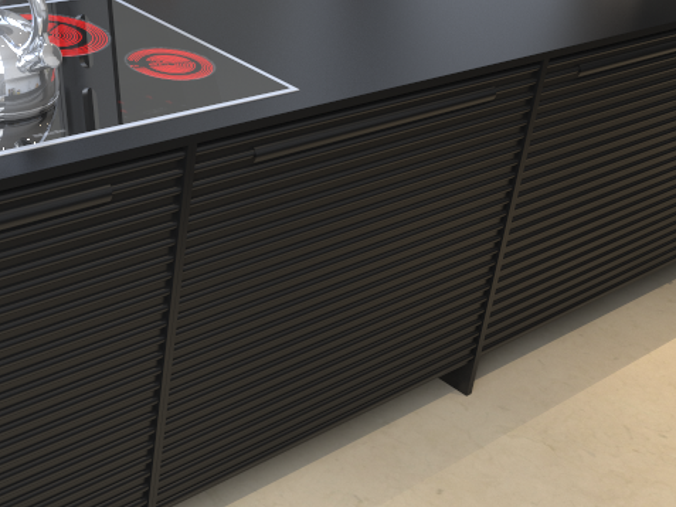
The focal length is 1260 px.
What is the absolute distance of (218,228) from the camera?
2.08 m

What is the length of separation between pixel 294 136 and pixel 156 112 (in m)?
0.26

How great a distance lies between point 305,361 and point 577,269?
96 centimetres

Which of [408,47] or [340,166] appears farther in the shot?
[408,47]

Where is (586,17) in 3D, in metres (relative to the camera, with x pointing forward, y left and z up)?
(2.84, -0.56, 0.54)

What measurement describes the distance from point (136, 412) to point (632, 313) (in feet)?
5.70

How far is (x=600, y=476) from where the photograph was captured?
2.78 metres

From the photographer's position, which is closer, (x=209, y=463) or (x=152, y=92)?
(x=152, y=92)

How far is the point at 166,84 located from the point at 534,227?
1.10 m

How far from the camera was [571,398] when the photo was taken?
3033 mm

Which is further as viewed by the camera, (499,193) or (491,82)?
(499,193)

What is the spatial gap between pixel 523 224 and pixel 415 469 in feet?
1.95

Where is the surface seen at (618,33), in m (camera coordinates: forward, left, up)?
(2.77, -0.62, 0.49)

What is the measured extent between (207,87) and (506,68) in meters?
0.68

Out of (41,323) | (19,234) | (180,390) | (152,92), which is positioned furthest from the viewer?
(180,390)

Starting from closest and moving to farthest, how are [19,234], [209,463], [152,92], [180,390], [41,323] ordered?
1. [19,234]
2. [41,323]
3. [152,92]
4. [180,390]
5. [209,463]

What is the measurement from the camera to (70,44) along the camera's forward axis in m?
2.19

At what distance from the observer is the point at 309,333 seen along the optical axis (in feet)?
7.91

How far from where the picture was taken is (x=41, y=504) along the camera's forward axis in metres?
2.06

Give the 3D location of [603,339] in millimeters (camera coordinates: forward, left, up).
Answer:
(3305, -686, -220)

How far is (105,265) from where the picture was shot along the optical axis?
192 centimetres

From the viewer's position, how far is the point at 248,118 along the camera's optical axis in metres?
2.02

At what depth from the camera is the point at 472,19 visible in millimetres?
2701
